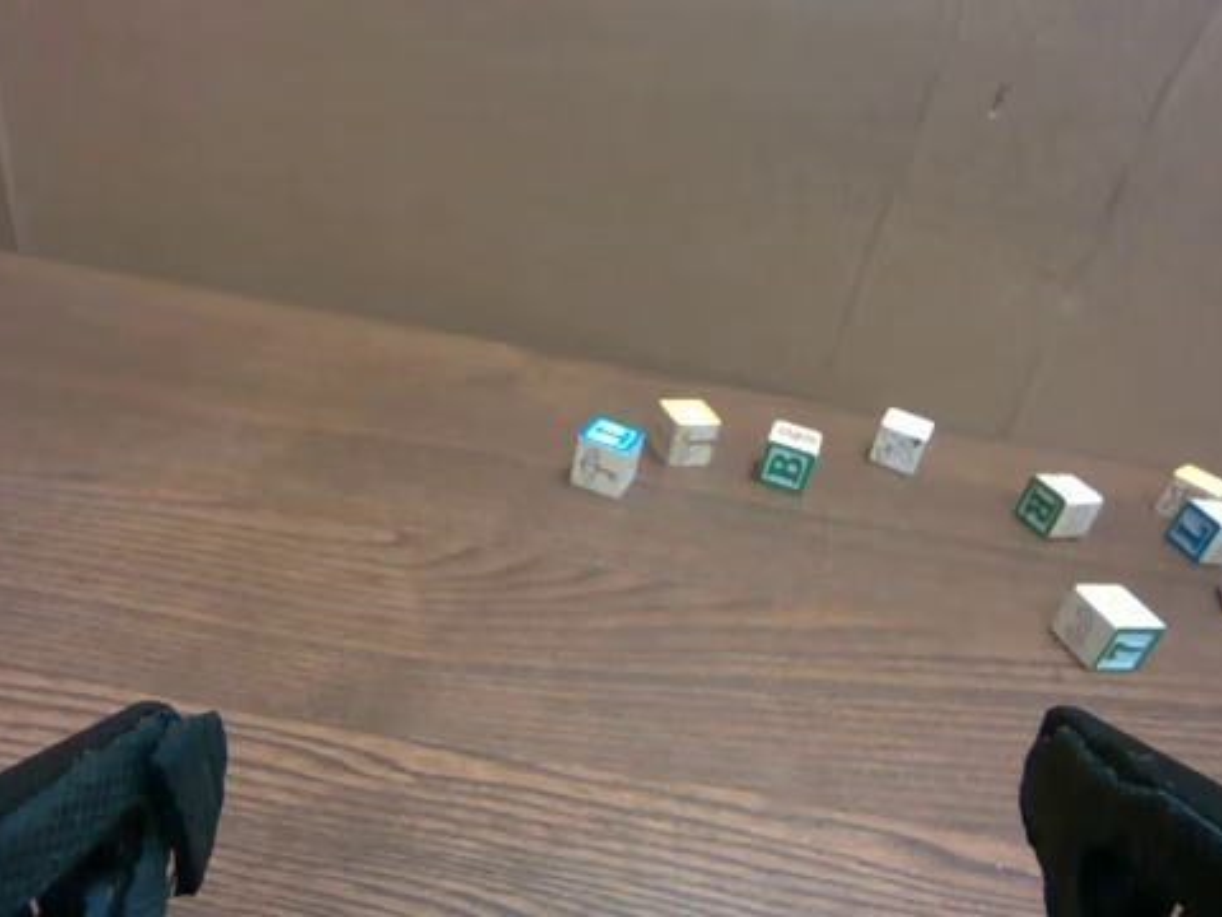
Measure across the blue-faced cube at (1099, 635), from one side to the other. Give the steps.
Actual span ≈ 4.0 cm
Edges: (1080, 658), (1134, 597)
Span in the image = √((1134 - 1080)² + (658 - 597)²) = 81 px
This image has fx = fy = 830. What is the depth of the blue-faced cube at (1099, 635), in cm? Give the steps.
Depth = focal length × actual span / span in the image = 830 × 4.0 / 81 = 41.0 cm
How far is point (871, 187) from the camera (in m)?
0.559
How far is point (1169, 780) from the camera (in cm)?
7.3
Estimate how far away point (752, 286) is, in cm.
60.1
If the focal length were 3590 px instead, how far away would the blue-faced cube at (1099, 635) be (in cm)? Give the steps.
Depth = focal length × actual span / span in the image = 3590 × 4.0 / 81 = 177.3 cm
